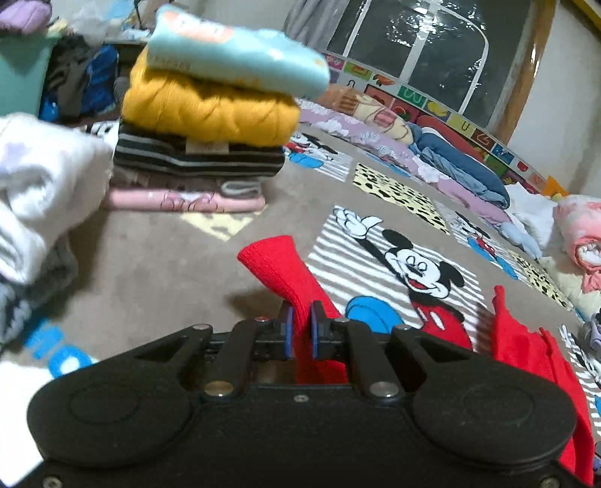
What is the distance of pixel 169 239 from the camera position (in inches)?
9.40

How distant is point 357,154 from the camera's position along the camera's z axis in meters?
0.96

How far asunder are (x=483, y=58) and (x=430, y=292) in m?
1.68

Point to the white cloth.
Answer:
(41,188)

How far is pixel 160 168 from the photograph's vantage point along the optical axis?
242mm

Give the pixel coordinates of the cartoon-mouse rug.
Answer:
(180, 263)

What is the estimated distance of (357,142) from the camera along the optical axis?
3.574ft

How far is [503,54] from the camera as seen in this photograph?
1.10 metres

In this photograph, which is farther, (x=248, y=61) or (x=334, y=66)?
(x=334, y=66)

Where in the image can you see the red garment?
[533, 360]

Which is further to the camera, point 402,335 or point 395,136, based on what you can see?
point 395,136

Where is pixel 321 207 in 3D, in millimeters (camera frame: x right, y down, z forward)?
(30, -54, 437)

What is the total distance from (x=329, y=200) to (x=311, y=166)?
0.16 m

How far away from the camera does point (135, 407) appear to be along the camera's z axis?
0.150 feet

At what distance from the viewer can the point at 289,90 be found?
24.6 cm

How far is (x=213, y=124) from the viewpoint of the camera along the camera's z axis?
0.23m

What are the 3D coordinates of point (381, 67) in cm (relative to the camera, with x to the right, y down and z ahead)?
(46.2, -102.4, 136.1)

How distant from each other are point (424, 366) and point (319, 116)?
1.20 metres

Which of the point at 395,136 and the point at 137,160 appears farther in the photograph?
the point at 395,136

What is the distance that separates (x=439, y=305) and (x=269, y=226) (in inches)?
9.11
